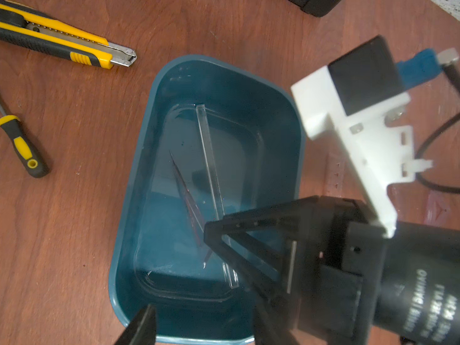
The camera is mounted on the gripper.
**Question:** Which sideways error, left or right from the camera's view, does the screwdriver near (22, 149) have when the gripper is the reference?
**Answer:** left

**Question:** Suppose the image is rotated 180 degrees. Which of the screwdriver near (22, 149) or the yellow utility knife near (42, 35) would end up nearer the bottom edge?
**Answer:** the yellow utility knife

